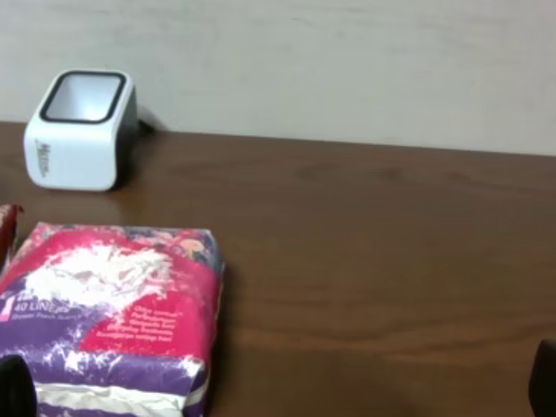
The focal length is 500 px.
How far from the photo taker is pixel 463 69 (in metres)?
0.542

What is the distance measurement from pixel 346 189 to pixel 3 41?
0.414m

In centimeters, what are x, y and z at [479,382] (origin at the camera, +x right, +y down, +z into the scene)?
(12.2, 10.6, 30.0)

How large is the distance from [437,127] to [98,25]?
39.8 cm

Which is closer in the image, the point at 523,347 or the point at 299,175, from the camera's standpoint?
the point at 523,347

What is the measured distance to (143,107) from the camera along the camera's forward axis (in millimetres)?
582

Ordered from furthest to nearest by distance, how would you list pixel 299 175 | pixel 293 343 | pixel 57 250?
pixel 299 175 → pixel 293 343 → pixel 57 250

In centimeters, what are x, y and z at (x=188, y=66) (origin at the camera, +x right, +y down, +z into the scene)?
(-10.1, -16.0, 55.4)

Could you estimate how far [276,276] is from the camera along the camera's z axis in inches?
14.83

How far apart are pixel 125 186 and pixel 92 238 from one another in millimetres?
186

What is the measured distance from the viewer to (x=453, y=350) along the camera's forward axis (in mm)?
321

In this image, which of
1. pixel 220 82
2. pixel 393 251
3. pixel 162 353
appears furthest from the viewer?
pixel 220 82

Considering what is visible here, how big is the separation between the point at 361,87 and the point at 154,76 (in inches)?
9.25

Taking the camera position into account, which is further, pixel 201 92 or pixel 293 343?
pixel 201 92

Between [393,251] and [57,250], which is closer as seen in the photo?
[57,250]

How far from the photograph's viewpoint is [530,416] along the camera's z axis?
280 mm

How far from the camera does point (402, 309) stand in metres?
0.351

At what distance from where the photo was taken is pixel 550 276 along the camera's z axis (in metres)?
0.392

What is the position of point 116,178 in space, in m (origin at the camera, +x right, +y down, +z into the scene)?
(-0.153, -0.028, 0.467)

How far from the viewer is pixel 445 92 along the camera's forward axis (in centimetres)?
55.7

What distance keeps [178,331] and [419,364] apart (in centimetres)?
15.5

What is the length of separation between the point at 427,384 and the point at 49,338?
214 mm

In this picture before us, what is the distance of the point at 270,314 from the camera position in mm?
342
